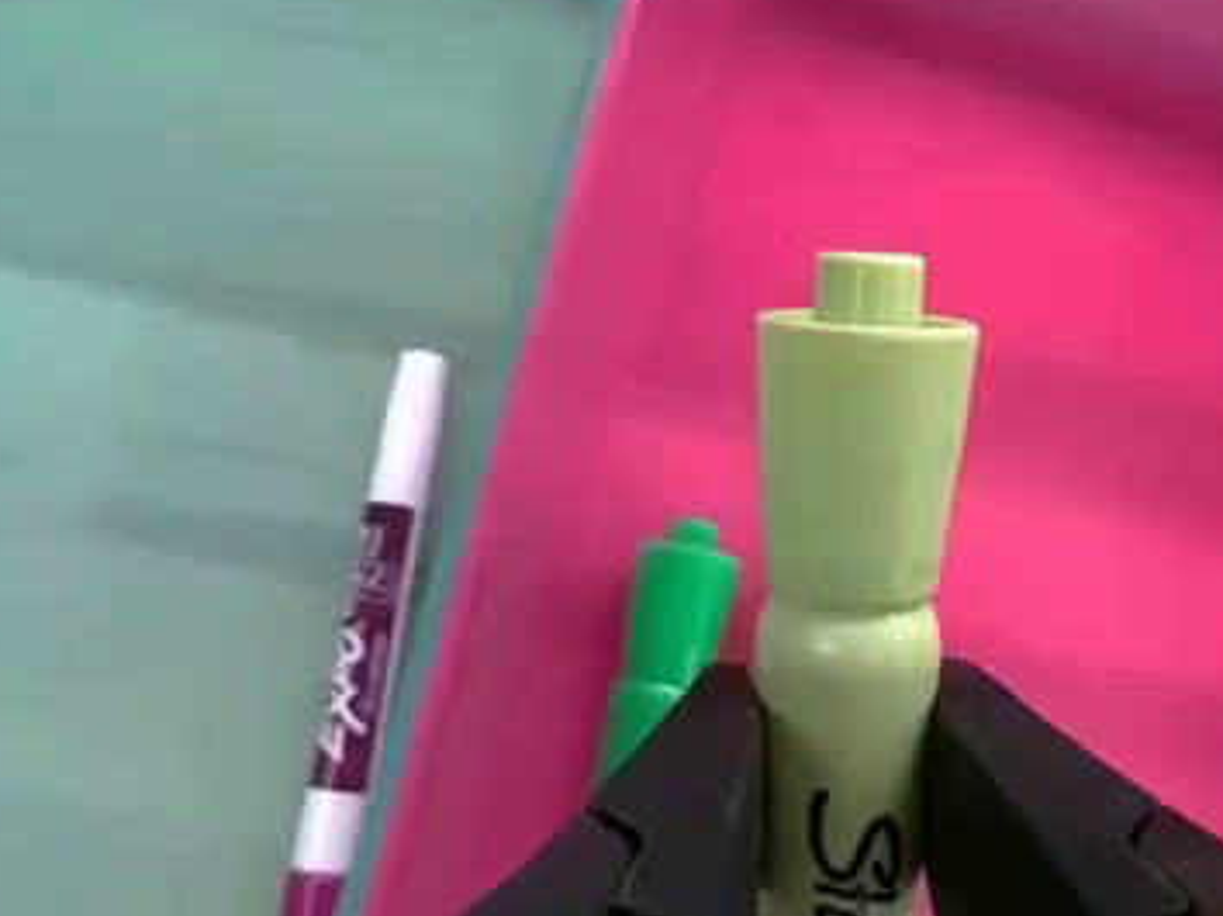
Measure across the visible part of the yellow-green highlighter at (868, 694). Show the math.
Physical span ≈ 1.5 cm
Edges: (757, 693), (934, 696)
Span in pixels = √((934 - 757)² + (696 - 693)²) = 177 px
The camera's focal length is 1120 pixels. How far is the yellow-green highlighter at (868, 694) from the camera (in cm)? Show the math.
Depth = focal length × physical span / span in pixels = 1120 × 1.5 / 177 = 9.5 cm
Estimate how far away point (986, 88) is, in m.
0.221
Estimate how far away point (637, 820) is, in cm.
7.3
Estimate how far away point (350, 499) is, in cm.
19.9
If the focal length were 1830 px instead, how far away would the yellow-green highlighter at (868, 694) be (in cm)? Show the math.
Depth = focal length × physical span / span in pixels = 1830 × 1.5 / 177 = 15.5 cm
